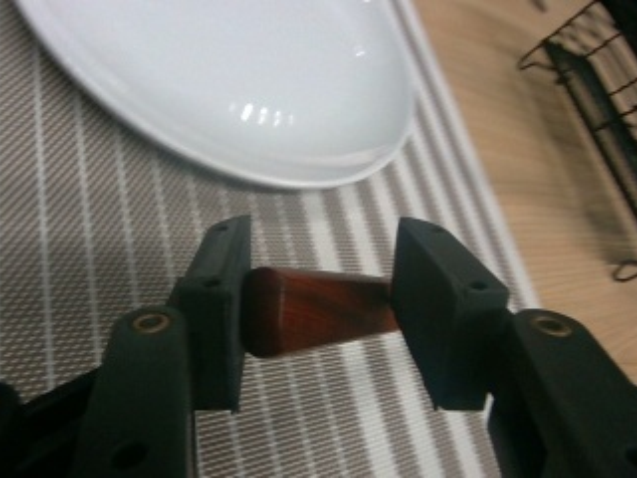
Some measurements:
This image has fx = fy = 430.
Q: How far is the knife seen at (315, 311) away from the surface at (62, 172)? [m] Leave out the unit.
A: 0.102
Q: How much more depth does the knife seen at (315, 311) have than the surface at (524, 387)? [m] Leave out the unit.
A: 0.031
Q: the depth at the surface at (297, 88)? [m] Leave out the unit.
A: 0.218
